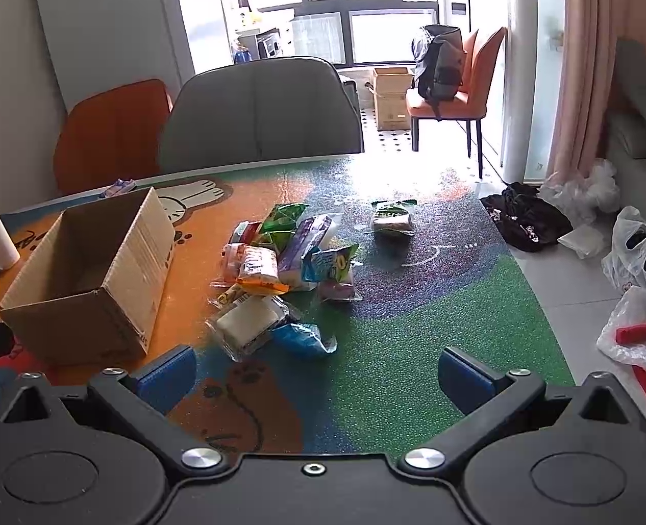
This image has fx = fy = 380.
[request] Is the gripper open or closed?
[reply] It is open.
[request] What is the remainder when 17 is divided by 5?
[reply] The remainder is 2.
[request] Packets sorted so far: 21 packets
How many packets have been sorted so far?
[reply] 21 packets
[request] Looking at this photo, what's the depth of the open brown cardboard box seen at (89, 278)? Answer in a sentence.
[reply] The z-distance from the camera to the open brown cardboard box seen at (89, 278) is 46.8 cm.
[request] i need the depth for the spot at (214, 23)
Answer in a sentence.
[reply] The range from the camera to the spot at (214, 23) is 114.1 cm.
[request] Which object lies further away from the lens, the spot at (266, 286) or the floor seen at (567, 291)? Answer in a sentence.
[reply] Between the floor seen at (567, 291) and the spot at (266, 286), the one that lies farther from the camera is the floor seen at (567, 291).
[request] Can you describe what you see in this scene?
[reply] A colourful table holds a pile of small packaged items beside an open cardboard box, with black gripper parts in the foreground. Behind the table are orange and grey chairs, one with a backpack on it, and a bright window. Plastic bags lie on the floor to the right.
